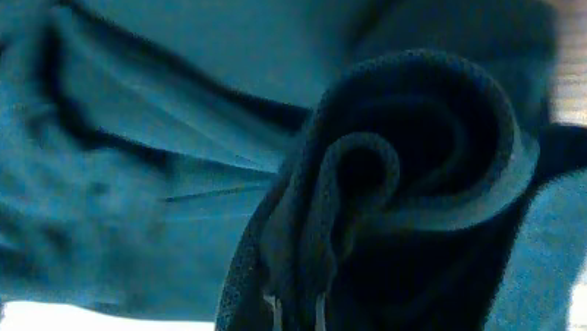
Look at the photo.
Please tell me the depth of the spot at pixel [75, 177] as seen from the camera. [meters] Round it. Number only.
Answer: 0.21
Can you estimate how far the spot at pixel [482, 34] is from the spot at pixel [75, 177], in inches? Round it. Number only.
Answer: 7
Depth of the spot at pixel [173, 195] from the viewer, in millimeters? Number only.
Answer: 212
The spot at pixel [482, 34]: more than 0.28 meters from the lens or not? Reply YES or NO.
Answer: NO
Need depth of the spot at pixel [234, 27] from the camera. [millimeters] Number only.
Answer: 179
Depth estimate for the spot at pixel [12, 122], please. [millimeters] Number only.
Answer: 206
